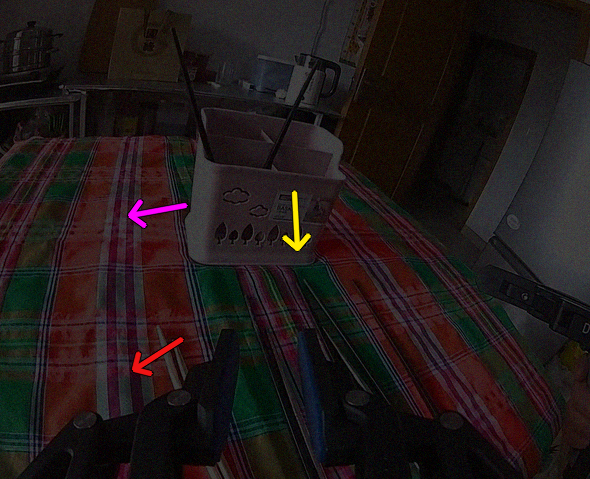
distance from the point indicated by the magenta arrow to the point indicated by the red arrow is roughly 20.5 centimeters
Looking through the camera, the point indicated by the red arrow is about 19.0 centimeters away.
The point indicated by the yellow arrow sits 35.1 centimeters from the camera.
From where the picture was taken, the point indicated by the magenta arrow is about 33.3 centimeters away.
